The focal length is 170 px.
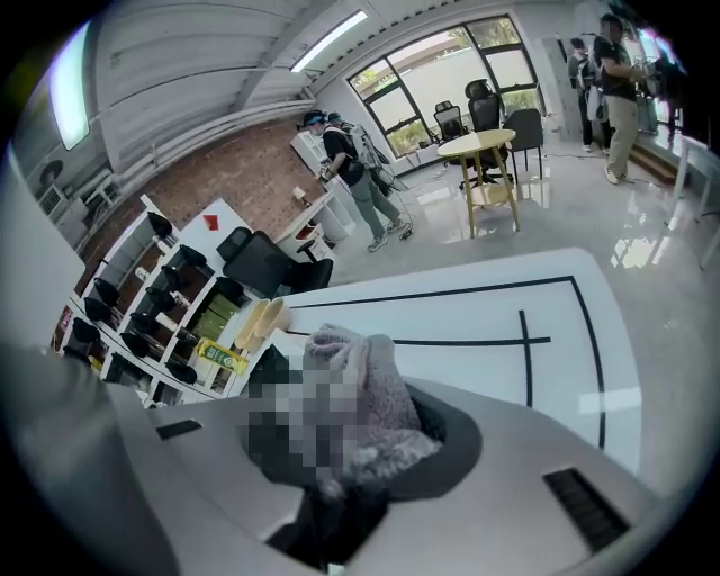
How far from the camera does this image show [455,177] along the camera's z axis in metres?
2.23

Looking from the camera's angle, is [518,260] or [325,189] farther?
[325,189]

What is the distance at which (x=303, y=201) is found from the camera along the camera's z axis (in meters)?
2.77

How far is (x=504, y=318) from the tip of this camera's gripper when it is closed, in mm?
179

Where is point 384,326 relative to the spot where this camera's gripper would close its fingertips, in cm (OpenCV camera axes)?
(3.8, 0.3, 15.3)

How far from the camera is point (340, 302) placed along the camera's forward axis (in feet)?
1.19

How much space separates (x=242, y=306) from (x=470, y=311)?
6.705ft

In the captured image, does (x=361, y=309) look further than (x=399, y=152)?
No

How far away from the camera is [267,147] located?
7.351 ft

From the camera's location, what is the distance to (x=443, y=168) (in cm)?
271.2

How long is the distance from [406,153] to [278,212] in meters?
3.22

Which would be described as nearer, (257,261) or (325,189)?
(257,261)

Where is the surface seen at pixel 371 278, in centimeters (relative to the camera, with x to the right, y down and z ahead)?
(8.2, -12.6, 177.1)

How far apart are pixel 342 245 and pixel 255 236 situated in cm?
150.7

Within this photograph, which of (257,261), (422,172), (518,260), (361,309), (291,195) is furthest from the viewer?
(422,172)

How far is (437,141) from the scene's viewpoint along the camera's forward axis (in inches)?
110.47

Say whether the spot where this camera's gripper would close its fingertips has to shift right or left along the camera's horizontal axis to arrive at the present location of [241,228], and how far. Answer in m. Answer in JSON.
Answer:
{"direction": "left", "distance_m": 1.135}

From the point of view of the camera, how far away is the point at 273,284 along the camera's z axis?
1473 mm

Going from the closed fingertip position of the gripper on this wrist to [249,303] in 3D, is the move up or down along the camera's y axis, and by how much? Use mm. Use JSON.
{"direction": "down", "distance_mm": 80}

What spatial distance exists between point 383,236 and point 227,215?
1740 mm

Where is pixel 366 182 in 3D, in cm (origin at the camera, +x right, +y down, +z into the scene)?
(2.2, -108.7, 155.4)

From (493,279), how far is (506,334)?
0.270 ft

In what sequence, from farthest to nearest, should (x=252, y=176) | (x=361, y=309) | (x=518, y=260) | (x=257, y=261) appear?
(x=252, y=176) → (x=257, y=261) → (x=361, y=309) → (x=518, y=260)

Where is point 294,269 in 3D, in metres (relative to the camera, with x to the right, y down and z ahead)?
(-0.678, -0.205, 1.584)

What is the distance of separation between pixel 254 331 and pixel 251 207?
2590 mm

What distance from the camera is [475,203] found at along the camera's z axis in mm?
1180

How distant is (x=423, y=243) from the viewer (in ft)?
5.45
